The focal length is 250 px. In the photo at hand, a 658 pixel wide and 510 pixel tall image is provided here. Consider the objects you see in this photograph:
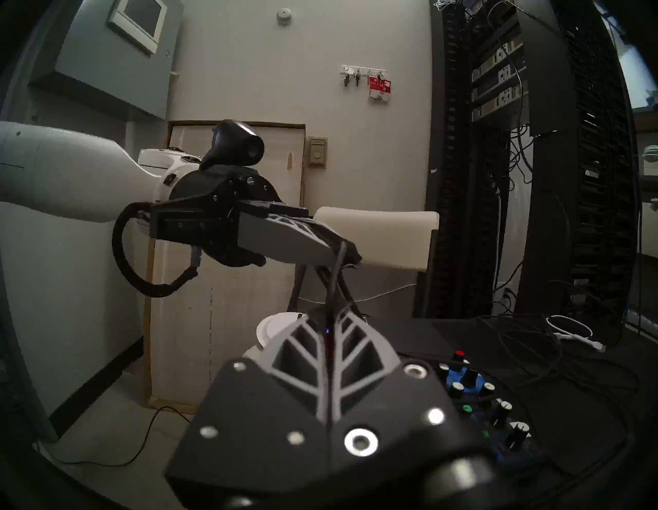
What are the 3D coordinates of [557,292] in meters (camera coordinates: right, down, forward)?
(0.493, 0.092, 0.452)

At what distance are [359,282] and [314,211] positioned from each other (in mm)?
411

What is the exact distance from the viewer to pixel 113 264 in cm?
104.0

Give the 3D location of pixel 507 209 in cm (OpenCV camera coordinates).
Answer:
(92.8, -20.1, 117.6)

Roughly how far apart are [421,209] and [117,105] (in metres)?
1.384

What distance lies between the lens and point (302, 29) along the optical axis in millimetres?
1033

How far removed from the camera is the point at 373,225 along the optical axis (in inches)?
36.02

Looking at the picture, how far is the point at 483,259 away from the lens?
1.087m

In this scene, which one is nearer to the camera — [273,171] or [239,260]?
[239,260]

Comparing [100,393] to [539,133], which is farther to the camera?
[100,393]

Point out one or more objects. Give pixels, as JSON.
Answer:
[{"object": "aux cable", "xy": [336, 281]}]

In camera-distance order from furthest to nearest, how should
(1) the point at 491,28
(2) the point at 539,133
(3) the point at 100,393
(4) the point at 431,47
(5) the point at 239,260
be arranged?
1. (4) the point at 431,47
2. (3) the point at 100,393
3. (1) the point at 491,28
4. (2) the point at 539,133
5. (5) the point at 239,260

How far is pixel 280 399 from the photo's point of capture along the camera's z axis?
64mm

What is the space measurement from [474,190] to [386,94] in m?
0.595

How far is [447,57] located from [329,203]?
83.3 centimetres

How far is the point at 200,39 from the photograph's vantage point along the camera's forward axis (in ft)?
3.310

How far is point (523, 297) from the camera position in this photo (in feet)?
1.808

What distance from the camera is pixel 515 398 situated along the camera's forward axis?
223 millimetres
